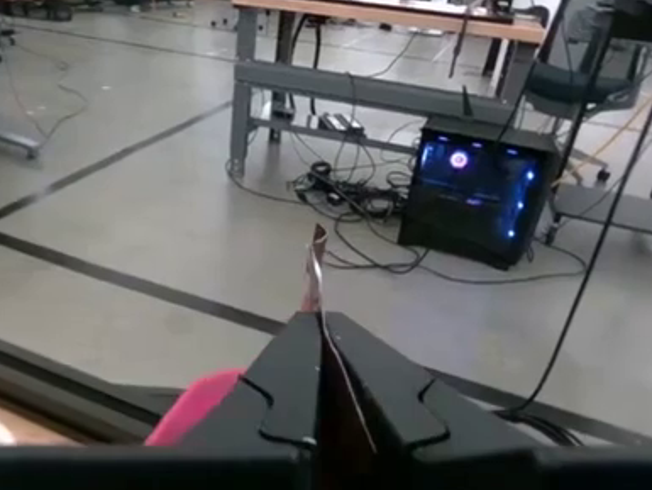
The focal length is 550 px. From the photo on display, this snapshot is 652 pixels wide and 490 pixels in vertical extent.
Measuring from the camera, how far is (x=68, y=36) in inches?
188.11

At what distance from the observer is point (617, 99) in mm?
2837

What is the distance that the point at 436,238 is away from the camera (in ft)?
7.397

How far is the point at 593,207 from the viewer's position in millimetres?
2531

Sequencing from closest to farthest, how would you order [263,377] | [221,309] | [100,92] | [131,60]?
1. [263,377]
2. [221,309]
3. [100,92]
4. [131,60]

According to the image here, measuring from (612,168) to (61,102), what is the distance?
3.277 meters

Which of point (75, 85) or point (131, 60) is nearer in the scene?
point (75, 85)

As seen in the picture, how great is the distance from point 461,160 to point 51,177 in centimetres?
175.9

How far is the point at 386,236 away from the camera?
2.300 meters

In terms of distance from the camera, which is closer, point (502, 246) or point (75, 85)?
point (502, 246)

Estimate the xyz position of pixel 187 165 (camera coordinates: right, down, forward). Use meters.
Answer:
(-0.692, -0.394, 2.646)

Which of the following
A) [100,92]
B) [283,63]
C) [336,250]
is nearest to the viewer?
[336,250]

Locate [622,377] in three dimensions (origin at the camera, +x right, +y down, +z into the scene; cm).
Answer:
(86.3, 38.8, 171.6)

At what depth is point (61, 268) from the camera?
5.747ft

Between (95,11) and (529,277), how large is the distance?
4999mm

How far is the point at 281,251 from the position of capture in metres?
2.067

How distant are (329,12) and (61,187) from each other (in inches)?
52.93

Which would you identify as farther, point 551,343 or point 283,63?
point 283,63

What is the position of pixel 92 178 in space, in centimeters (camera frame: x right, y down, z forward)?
(-106.8, -30.2, 238.7)

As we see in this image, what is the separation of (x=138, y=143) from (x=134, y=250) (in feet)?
3.658

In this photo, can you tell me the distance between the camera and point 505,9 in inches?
94.23

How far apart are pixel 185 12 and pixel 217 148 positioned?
10.912ft

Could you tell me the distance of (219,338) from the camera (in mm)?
1585
